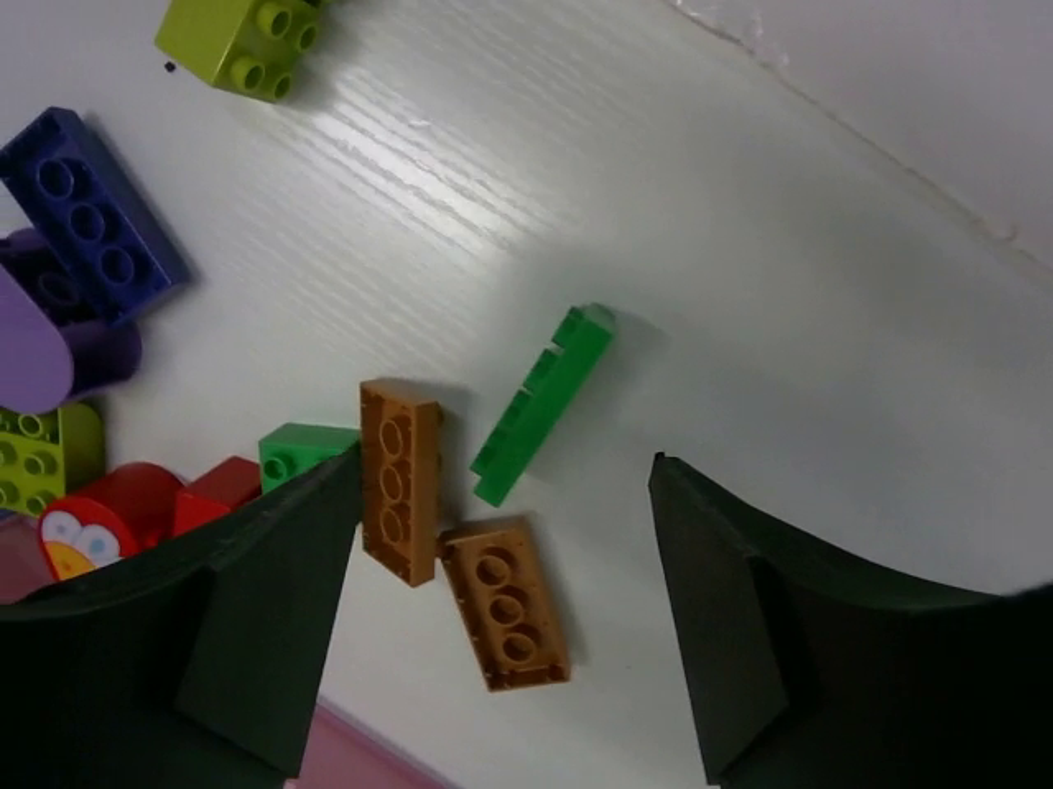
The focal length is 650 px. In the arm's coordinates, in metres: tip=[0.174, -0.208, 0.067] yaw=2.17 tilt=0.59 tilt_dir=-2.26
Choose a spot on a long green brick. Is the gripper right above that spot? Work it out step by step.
Long green brick: at (543, 403)
Spot straight below the gripper: (533, 420)
Gap right in the picture ≈ 0.002 m
Gap up in the picture ≈ 0.005 m
Picture right, in the arm's axes = (cos(yaw), sin(yaw)) = (cos(2.17), sin(2.17)) = (-0.564, 0.826)
Picture up, in the arm's axes = (-sin(yaw), cos(yaw)) = (-0.826, -0.564)
Move = gap right * picture right + gap up * picture up = 0.002 * (-0.564, 0.826) + 0.005 * (-0.826, -0.564) = (-0.005, -0.001) m
New position = tip + move = (0.174, -0.208) + (-0.005, -0.001) = (0.169, -0.209) m
Distance to move = sqrt((-0.005)^2 + (-0.001)^2) = 0.005 m
Lined up (within 0.02 m)? 0.005 < 0.02, so yes
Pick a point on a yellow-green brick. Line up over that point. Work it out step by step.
Yellow-green brick: at (247, 41)
Spot straight below the gripper: (533, 420)
Gap right in the picture ≈ -0.078 m
Gap up in the picture ≈ 0.102 m
Picture right, in the arm's axes = (cos(yaw), sin(yaw)) = (cos(2.17), sin(2.17)) = (-0.564, 0.826)
Picture up, in the arm's axes = (-sin(yaw), cos(yaw)) = (-0.826, -0.564)
Move = gap right * picture right + gap up * picture up = -0.078 * (-0.564, 0.826) + 0.102 * (-0.826, -0.564) = (-0.040, -0.122) m
New position = tip + move = (0.174, -0.208) + (-0.040, -0.122) = (0.134, -0.330) m
Distance to move = sqrt((-0.040)^2 + (-0.122)^2) = 0.128 m
Lined up before the move (within 0.02 m)? 0.128 >= 0.02, so no
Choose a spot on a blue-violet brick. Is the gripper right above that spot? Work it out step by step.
Blue-violet brick: at (91, 214)
Spot straight below the gripper: (533, 420)
Gap right in the picture ≈ -0.152 m
Gap up in the picture ≈ 0.057 m
Picture right, in the arm's axes = (cos(yaw), sin(yaw)) = (cos(2.17), sin(2.17)) = (-0.564, 0.826)
Picture up, in the arm's axes = (-sin(yaw), cos(yaw)) = (-0.826, -0.564)
Move = gap right * picture right + gap up * picture up = -0.152 * (-0.564, 0.826) + 0.057 * (-0.826, -0.564) = (0.039, -0.158) m
New position = tip + move = (0.174, -0.208) + (0.039, -0.158) = (0.213, -0.366) m
Distance to move = sqrt(0.039^2 + (-0.158)^2) = 0.163 m
Lined up (within 0.02 m)? 0.163 >= 0.02, so no
